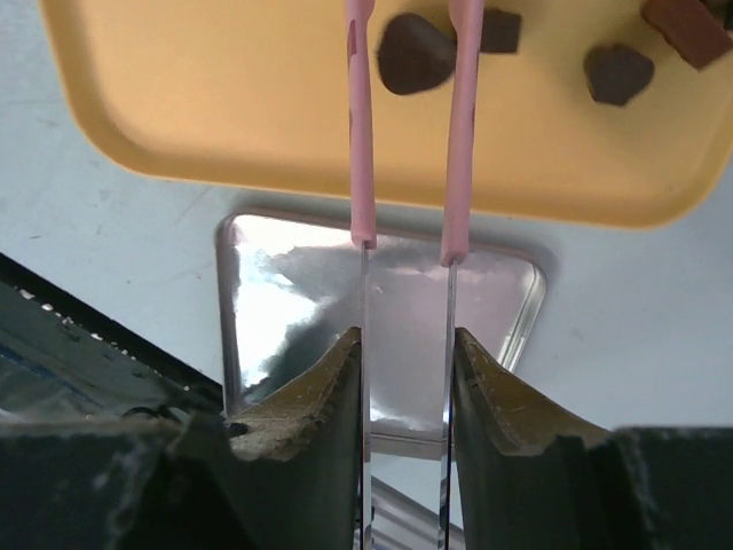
The distance between the camera and the yellow tray at column 205, row 93 comes out to 24 centimetres.
The estimated distance from the yellow tray at column 205, row 93 to point column 477, row 416 is 21 centimetres.
The direct distance between point column 720, row 89 and point column 61, row 325 works out to 40 centimetres.
In camera coordinates, the metal lid at column 284, row 298 has a depth of 30 centimetres.
The distance of point column 138, row 298 from the metal lid at column 284, row 298 is about 9 centimetres.
Along the camera's viewing axis, point column 119, row 372 is 36 centimetres out.
The camera depth at point column 477, row 416 is 9 centimetres.
Point column 493, row 313 and point column 119, row 372 sit about 26 centimetres from each other.
